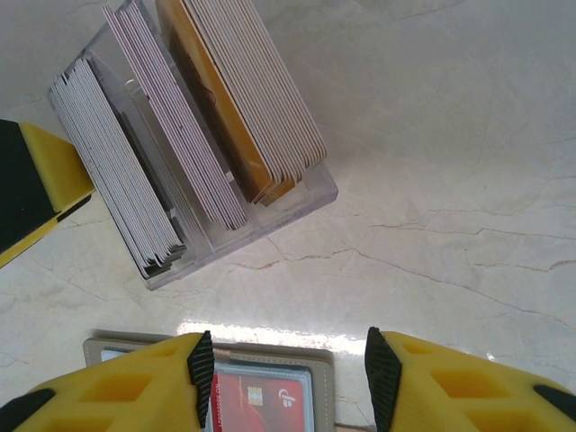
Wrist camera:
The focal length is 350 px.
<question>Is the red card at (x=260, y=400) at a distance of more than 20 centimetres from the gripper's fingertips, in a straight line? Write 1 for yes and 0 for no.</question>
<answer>0</answer>
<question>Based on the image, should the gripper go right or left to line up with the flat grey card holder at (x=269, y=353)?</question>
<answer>left</answer>
